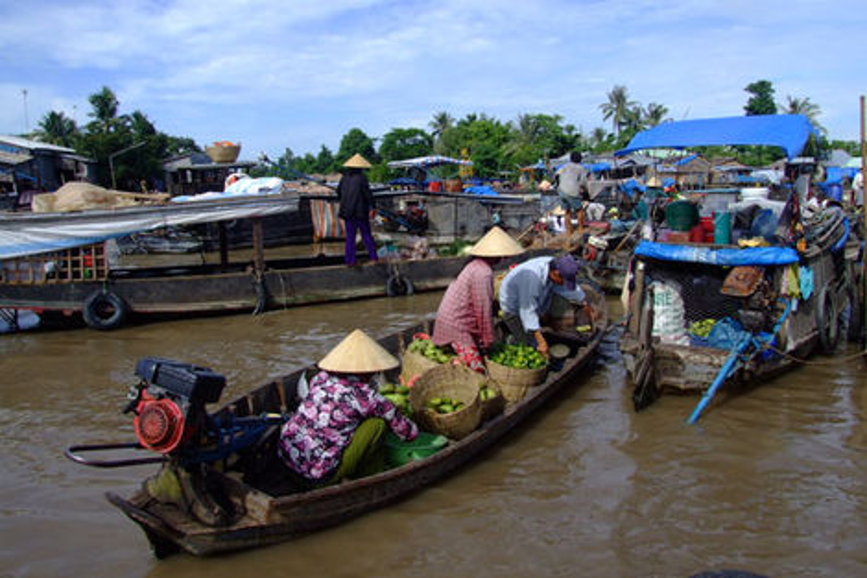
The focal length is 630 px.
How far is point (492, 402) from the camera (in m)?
4.914
